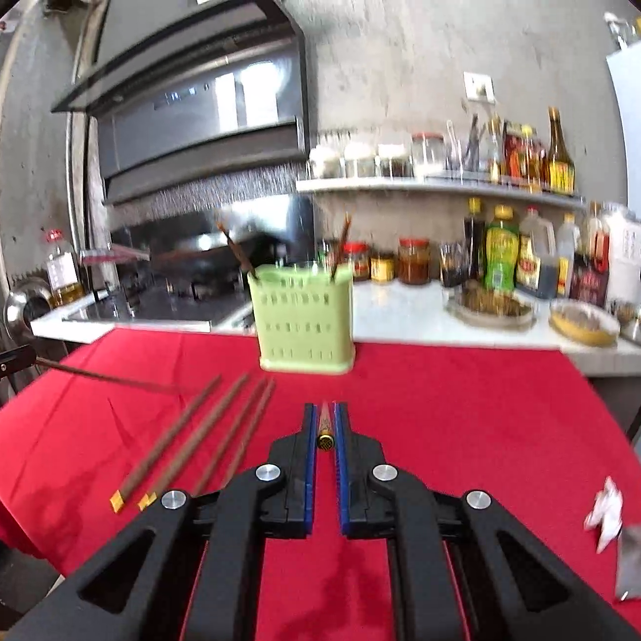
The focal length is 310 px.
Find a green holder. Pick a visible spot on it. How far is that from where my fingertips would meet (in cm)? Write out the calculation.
Where the fingertips would meet: at (326, 421), depth ≈ 12.9 cm
Green holder: at (301, 313), depth ≈ 40.5 cm
Ahead = object depth − fingertip depth = 40.5 − 12.9 = 27.6 cm
Right of the fingertips ≈ -3.0 cm
Down from the fingertips ≈ -6.9 cm
Total distance = √(ahead² + right² + down²) = √(27.6² + (-3.0)² + (-6.9)²) = 28.6 cm
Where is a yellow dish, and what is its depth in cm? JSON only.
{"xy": [562, 322], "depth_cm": 47.4}
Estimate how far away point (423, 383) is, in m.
0.388
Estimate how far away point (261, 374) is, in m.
0.437
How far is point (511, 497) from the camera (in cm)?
21.0
